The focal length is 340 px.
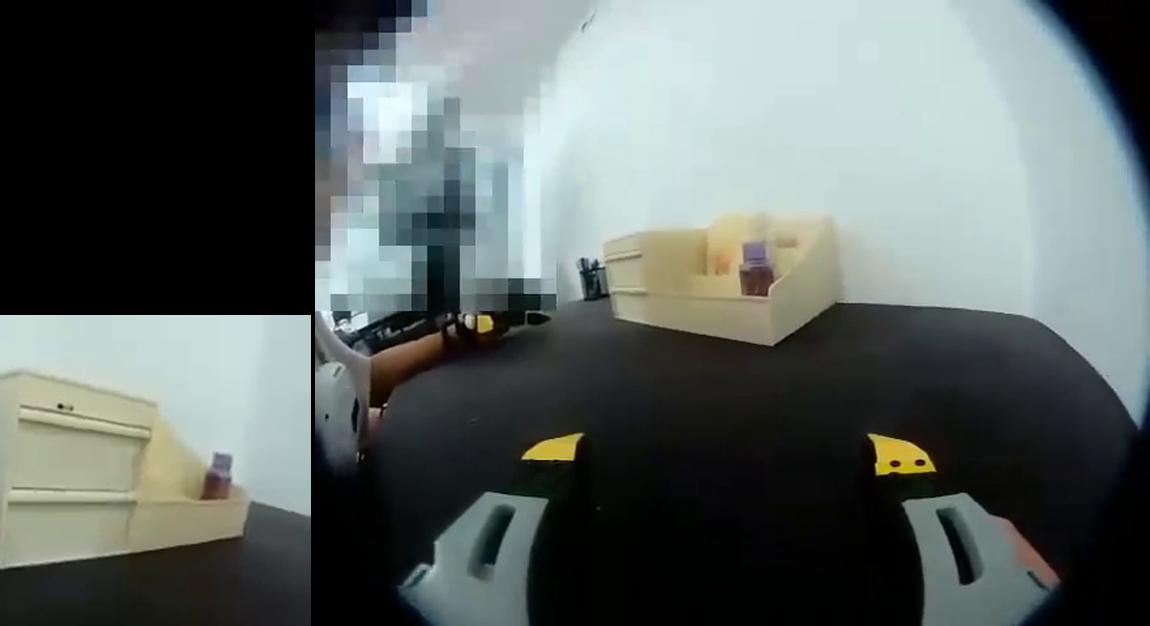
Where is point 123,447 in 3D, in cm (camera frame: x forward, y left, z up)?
(29.7, 2.8, 2.0)

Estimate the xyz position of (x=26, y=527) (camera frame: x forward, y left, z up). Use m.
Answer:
(0.245, 0.099, -0.042)

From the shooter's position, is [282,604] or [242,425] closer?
[282,604]

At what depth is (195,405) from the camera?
0.693 m

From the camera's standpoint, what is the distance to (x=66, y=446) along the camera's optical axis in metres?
0.258

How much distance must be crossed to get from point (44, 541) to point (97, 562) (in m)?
0.056

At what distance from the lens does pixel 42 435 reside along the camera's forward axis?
24.1 cm

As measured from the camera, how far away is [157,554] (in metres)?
0.340

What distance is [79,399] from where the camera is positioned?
0.255 metres

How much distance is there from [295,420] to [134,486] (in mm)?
631

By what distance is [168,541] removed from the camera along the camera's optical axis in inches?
14.32

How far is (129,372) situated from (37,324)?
183mm

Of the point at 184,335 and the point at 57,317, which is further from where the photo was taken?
the point at 184,335

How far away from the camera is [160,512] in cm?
34.5

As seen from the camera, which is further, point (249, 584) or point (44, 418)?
point (249, 584)

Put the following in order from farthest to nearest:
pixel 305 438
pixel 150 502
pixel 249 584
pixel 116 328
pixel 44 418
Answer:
pixel 305 438
pixel 116 328
pixel 150 502
pixel 249 584
pixel 44 418

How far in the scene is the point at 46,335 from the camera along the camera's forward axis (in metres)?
0.430

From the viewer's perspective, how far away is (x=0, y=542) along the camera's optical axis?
0.232 meters

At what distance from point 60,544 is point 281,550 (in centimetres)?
29.8

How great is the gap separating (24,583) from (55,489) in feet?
0.251

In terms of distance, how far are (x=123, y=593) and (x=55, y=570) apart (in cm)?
5.8

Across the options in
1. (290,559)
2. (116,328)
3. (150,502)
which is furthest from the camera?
(116,328)

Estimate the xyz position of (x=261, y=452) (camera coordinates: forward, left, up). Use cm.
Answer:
(86.6, -27.8, 4.9)
